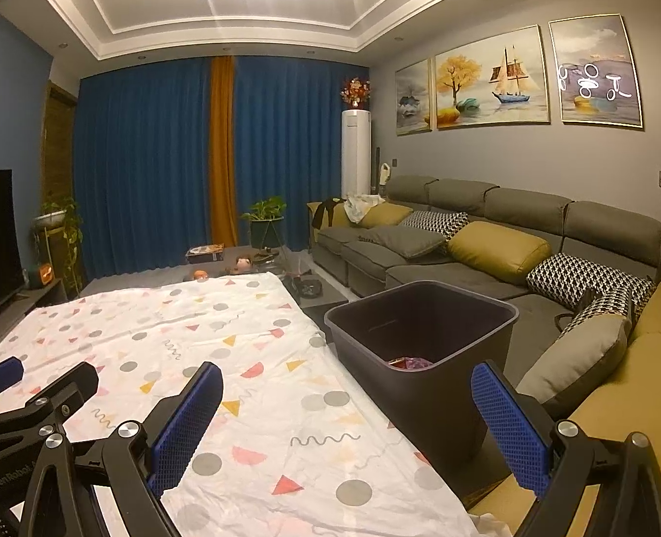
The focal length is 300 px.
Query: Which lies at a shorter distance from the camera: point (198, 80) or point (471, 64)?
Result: Point (471, 64)
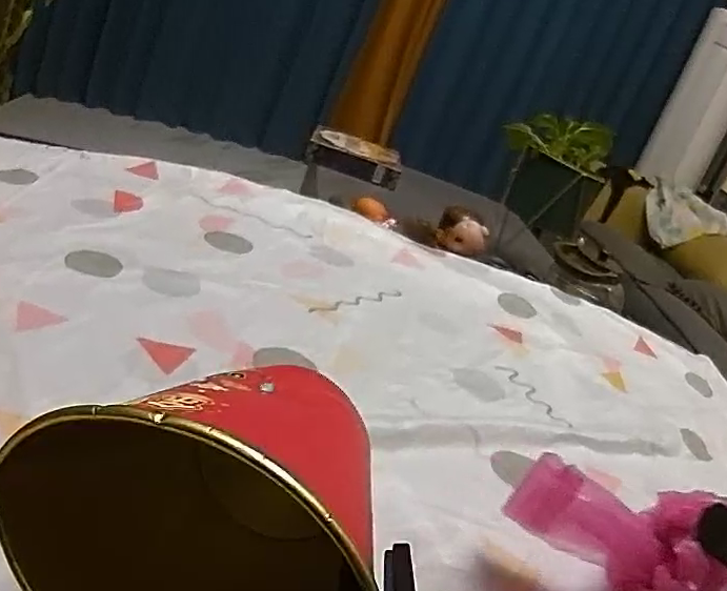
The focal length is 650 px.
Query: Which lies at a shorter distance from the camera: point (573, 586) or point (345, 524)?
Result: Point (345, 524)
